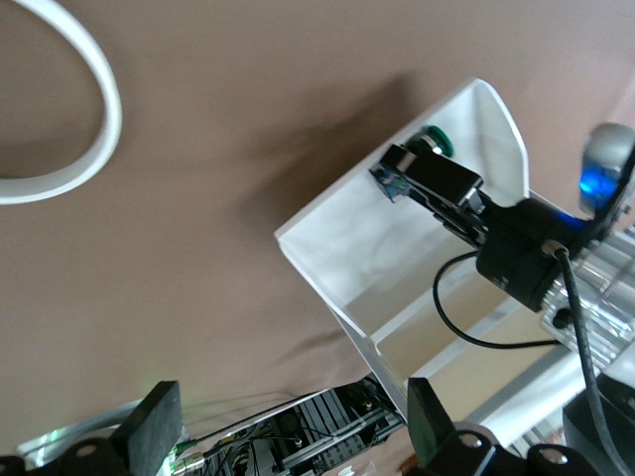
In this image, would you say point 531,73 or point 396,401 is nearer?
point 396,401

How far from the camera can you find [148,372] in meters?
0.541

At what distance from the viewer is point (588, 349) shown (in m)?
0.244

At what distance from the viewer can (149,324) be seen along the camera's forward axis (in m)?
0.483

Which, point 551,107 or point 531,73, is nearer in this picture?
point 531,73

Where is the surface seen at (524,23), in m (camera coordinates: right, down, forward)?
(0.245, -0.263, 0.457)

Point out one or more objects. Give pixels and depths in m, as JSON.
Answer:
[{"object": "drawer", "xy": [347, 249], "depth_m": 0.461}, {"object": "button", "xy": [436, 142], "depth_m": 0.366}]

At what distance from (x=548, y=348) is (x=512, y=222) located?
17.0 centimetres

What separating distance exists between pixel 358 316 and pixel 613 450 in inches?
10.96

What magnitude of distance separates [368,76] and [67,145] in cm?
28.9

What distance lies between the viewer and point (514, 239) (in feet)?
0.949

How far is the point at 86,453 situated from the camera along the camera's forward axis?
0.101 m

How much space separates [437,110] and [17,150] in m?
0.355

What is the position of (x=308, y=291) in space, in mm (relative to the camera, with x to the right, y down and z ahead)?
(-20, 76, 600)

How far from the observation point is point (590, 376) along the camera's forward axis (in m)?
0.245

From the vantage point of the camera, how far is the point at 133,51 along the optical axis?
0.961 ft

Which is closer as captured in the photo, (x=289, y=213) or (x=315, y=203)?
(x=315, y=203)

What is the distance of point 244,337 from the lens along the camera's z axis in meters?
0.598
